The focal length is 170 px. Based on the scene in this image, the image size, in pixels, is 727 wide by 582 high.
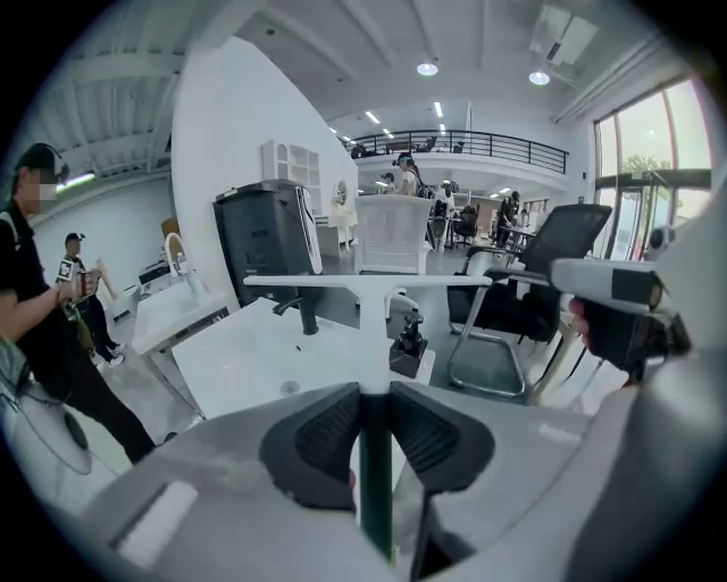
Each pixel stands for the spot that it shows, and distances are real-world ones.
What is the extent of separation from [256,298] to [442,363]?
141.8cm

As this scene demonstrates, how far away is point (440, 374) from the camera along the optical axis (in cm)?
89.4

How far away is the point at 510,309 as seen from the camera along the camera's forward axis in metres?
0.590

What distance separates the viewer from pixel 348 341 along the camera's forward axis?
45.1 cm

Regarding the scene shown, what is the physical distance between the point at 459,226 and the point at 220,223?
183.86 inches

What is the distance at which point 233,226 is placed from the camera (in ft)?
3.207

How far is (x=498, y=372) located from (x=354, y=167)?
4.759 m

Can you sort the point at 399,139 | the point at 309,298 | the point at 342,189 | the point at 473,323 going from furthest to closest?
the point at 399,139
the point at 342,189
the point at 473,323
the point at 309,298

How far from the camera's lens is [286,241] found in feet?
3.606

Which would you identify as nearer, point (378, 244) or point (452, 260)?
point (378, 244)

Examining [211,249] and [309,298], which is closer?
[309,298]

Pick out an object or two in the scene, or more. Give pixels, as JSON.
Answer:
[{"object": "squeegee", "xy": [375, 280]}]

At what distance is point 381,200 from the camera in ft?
2.905

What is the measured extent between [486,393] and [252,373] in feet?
3.386

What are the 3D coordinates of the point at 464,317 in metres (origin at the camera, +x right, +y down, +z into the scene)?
(0.388, 0.091, 0.633)

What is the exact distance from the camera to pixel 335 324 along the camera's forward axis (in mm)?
502

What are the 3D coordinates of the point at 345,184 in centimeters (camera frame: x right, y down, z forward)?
(-48.2, -246.6, 342.3)

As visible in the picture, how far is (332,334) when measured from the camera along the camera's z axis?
0.473 m
